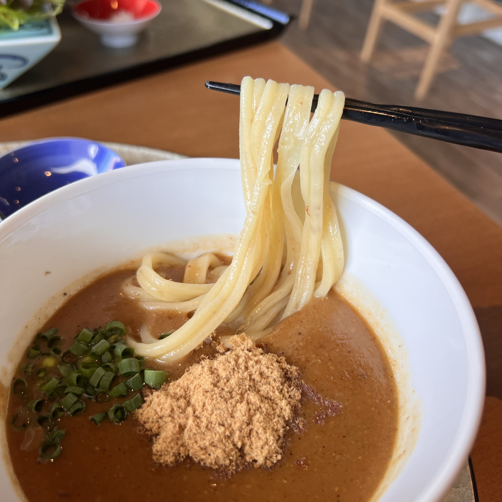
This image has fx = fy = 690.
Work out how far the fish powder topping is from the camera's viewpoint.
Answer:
0.225 m or so.
